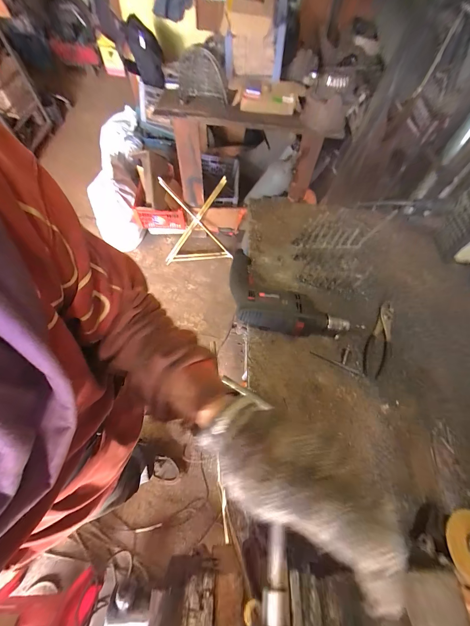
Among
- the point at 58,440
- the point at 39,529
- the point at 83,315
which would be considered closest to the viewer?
the point at 58,440

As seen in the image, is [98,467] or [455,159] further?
[455,159]

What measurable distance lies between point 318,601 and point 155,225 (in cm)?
160.9

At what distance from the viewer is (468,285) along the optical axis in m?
0.588

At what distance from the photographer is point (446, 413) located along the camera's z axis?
476 millimetres

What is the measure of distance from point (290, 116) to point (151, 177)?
0.766 metres

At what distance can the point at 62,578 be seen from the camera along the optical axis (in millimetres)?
920

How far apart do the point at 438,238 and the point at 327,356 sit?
46.5 centimetres

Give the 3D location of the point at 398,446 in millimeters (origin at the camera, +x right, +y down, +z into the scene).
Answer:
(310, 253, 445)

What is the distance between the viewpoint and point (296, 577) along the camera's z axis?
0.651ft

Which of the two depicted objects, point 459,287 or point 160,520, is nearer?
point 459,287

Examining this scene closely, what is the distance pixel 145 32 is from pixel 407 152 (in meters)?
1.302

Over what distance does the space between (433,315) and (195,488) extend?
114.9 cm

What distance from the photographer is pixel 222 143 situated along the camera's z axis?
179.3cm

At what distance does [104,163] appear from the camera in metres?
1.311

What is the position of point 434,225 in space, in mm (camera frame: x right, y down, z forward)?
(532, -234, 627)

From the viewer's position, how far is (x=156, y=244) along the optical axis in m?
1.548

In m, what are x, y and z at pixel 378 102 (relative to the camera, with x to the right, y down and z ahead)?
(0.533, -0.783, 0.874)

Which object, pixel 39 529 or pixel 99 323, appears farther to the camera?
pixel 39 529

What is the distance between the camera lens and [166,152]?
1.365m

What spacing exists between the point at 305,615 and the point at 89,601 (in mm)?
1145

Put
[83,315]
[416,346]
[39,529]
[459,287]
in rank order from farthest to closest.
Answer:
[459,287] → [416,346] → [39,529] → [83,315]

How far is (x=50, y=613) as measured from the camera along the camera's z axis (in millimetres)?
759
